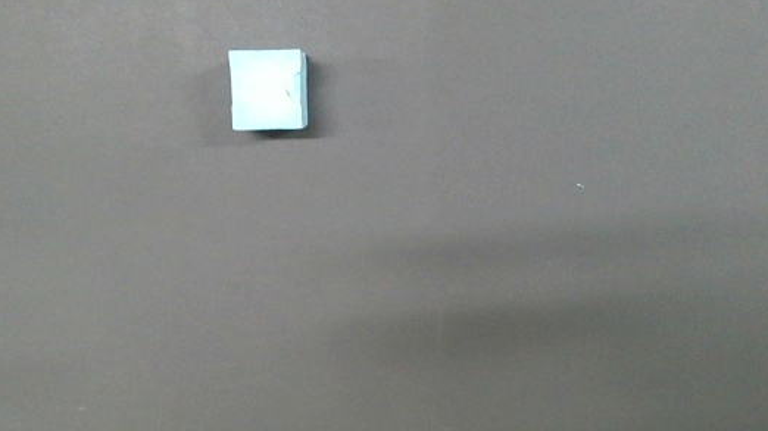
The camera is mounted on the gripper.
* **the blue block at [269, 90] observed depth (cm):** 46.5
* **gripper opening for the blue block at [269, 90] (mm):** 63
